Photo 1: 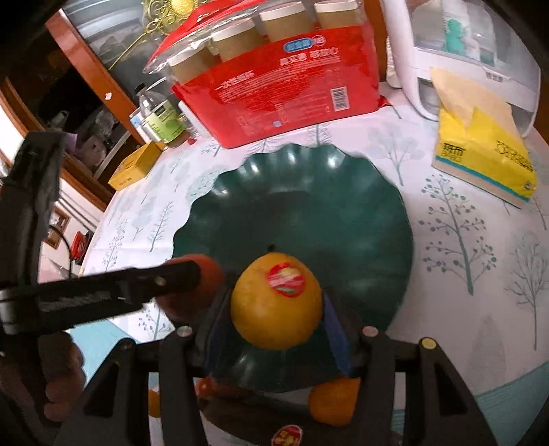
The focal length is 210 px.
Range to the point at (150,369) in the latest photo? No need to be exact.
6 cm
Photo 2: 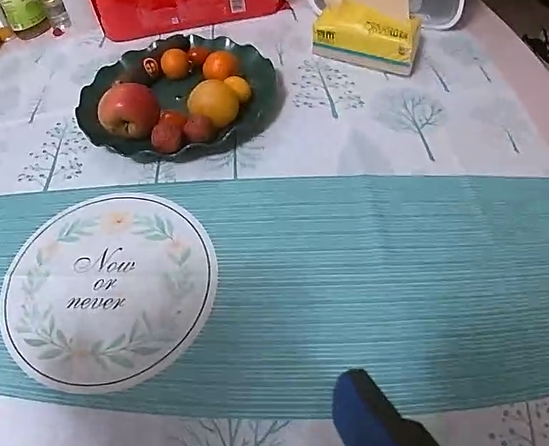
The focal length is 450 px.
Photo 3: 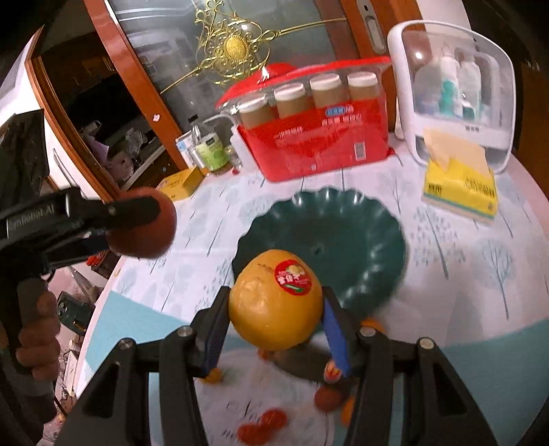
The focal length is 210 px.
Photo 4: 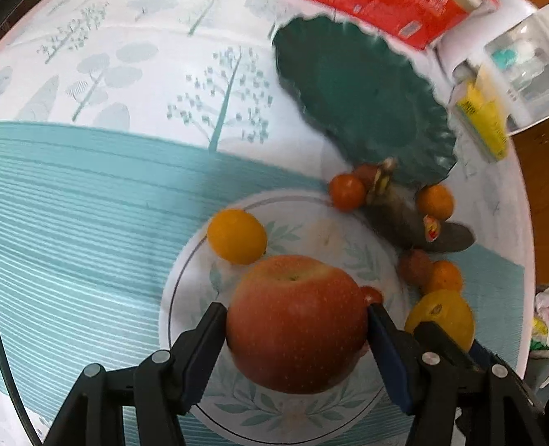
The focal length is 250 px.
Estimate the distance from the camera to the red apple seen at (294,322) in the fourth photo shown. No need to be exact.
8 cm
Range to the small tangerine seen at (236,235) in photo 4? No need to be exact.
14 cm
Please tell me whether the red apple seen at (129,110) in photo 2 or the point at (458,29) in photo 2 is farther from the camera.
the point at (458,29) in photo 2
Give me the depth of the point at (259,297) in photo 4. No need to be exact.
9 cm
